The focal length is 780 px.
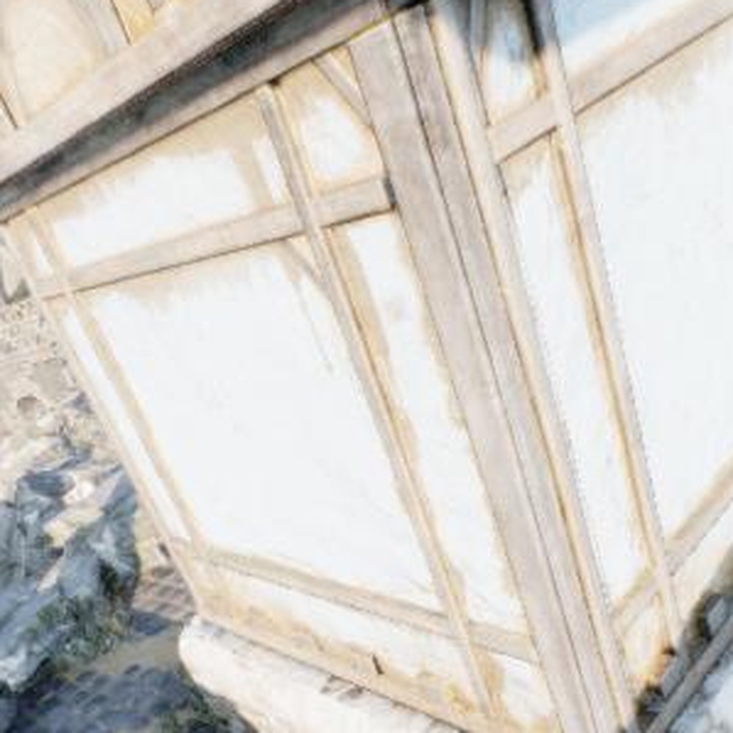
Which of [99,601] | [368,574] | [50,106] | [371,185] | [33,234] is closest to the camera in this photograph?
[371,185]

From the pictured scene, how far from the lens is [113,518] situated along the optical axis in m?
8.75

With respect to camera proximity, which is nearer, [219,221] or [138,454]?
[219,221]

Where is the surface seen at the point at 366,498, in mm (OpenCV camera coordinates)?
(-13, 574, 3324)

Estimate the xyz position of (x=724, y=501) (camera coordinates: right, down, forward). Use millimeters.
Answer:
(1497, 616, 3617)

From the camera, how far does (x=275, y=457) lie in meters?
3.64

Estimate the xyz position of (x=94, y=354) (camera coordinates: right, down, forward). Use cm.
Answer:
(-157, -6, 438)

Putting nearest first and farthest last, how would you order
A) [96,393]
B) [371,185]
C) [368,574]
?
1. [371,185]
2. [368,574]
3. [96,393]

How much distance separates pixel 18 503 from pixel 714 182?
11.0 meters

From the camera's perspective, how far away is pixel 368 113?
240 cm

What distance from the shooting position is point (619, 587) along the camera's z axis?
311 cm

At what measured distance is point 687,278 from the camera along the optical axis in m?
3.39

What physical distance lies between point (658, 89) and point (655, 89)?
0.6 inches

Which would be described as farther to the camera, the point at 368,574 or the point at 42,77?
the point at 368,574

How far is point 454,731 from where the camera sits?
361 centimetres

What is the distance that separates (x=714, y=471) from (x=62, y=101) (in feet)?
9.93

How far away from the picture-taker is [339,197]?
8.56 ft

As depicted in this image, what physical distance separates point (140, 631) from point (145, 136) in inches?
221

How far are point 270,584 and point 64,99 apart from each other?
266 centimetres

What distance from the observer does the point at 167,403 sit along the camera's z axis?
4085 millimetres

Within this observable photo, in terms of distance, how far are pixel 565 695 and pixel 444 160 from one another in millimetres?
2004

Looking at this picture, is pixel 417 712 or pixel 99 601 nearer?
pixel 417 712

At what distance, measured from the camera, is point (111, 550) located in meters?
8.40
